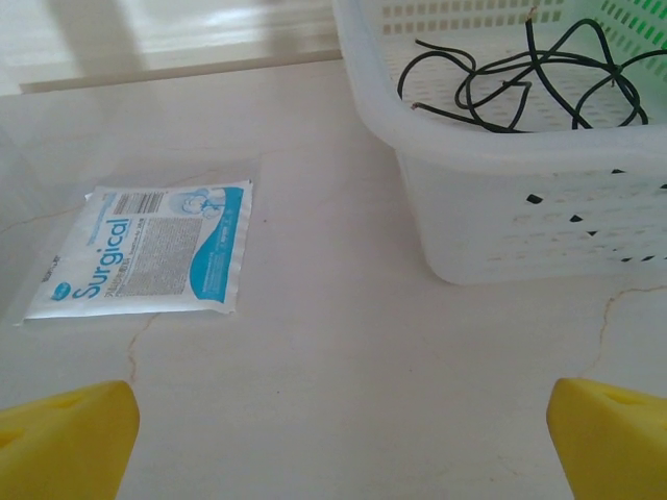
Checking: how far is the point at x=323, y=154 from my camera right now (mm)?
279
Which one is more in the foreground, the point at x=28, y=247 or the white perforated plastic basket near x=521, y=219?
white perforated plastic basket near x=521, y=219
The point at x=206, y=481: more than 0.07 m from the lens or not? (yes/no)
Yes
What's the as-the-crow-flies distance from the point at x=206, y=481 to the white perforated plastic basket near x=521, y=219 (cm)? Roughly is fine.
15
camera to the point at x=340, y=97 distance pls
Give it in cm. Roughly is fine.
33
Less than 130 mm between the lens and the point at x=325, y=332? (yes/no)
No
